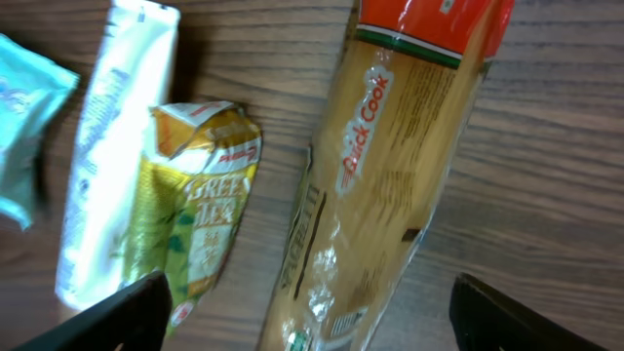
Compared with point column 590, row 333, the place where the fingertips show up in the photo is higher.
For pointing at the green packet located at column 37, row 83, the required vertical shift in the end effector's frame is up.
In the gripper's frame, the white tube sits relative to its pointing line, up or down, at 44 millimetres up.
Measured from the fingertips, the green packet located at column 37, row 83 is 211 millimetres away.
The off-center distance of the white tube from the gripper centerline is 92 millimetres to the left.
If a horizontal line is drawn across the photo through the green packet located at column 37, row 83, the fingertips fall below it.
